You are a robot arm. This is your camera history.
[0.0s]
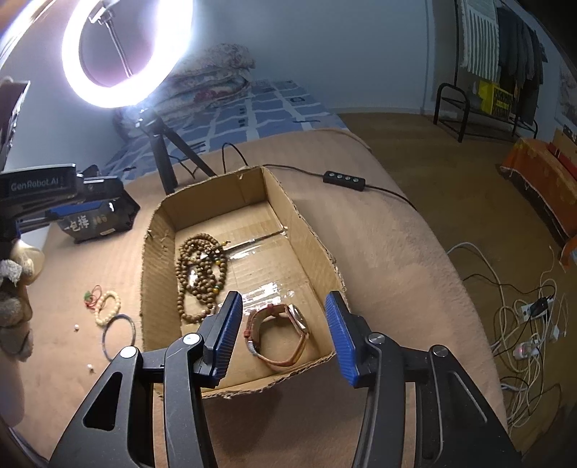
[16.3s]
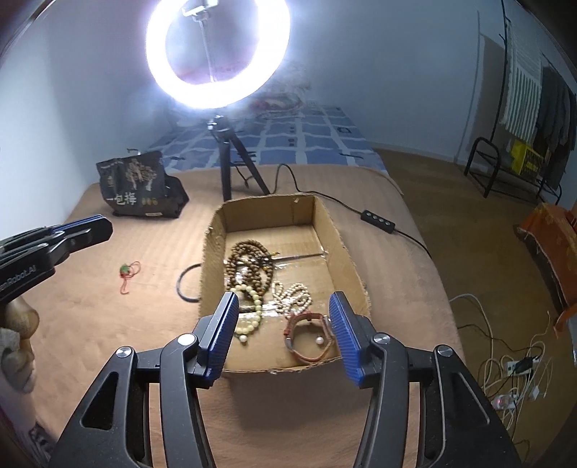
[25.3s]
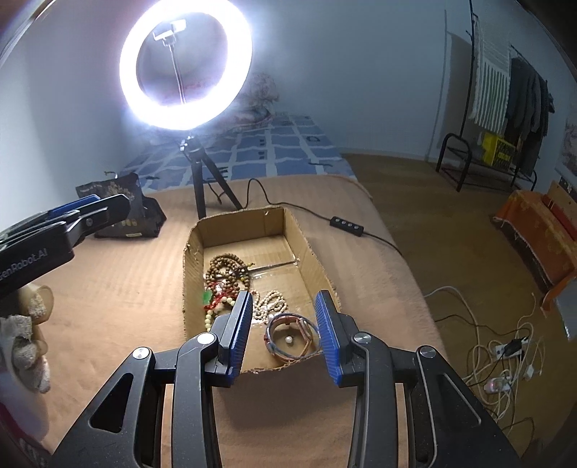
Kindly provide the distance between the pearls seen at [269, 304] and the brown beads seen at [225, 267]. 0.099 meters.
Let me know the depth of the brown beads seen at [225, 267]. 0.348 meters.
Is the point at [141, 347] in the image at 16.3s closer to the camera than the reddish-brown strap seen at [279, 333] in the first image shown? No.
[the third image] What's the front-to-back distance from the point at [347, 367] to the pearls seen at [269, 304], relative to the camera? 0.235 meters.
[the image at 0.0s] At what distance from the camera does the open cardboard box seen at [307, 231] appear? 0.214 meters.
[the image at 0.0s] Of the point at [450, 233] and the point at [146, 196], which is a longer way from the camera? The point at [450, 233].
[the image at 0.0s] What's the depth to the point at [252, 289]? 0.237 meters.
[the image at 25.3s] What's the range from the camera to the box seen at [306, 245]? 0.316 meters.
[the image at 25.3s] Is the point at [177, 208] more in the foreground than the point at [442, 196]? Yes.
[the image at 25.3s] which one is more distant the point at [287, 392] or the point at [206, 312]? The point at [206, 312].
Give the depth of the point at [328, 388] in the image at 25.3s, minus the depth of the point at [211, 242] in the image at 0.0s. -0.062 meters.
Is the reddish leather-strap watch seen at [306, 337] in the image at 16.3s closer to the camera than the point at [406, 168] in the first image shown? Yes.
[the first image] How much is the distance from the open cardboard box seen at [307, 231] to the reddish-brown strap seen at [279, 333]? 0.102 meters.
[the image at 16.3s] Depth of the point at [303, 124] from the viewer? 0.915 meters.
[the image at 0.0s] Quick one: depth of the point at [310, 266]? 0.224 meters.
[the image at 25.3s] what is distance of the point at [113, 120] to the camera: 0.691 meters.
